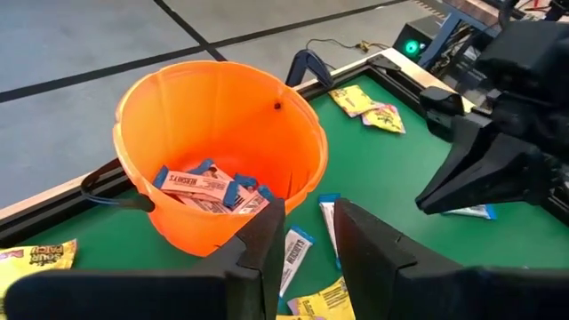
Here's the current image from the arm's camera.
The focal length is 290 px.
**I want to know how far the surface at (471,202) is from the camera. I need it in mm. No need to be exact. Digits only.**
218

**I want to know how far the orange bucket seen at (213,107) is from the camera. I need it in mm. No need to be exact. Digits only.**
325

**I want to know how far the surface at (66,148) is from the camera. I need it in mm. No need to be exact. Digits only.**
1275

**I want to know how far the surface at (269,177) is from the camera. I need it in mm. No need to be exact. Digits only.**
352

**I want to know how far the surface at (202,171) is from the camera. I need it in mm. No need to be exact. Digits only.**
353

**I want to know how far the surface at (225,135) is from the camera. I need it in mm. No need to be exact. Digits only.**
357

